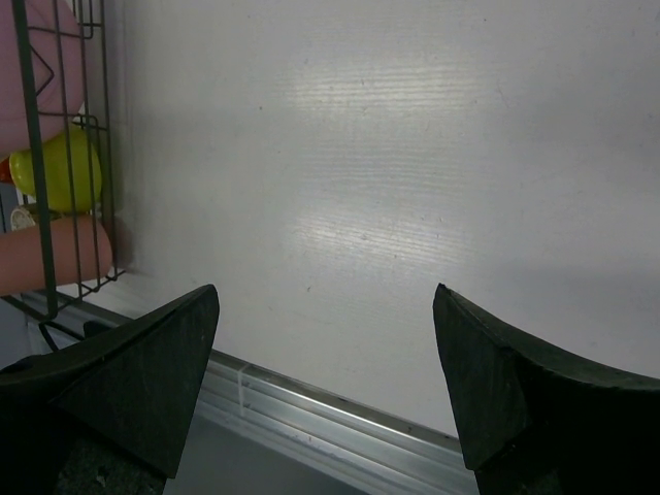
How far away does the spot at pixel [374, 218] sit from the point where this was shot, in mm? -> Roughly 353 mm from the viewpoint.
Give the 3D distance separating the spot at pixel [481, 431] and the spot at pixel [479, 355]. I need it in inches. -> 0.7 in
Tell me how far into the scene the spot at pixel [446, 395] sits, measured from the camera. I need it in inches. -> Roughly 14.1 in.
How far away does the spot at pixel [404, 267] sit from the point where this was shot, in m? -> It's 0.349 m away.
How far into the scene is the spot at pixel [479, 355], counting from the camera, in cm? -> The camera is 9.9 cm from the spot at pixel [479, 355].
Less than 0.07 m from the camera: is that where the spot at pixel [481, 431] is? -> No.
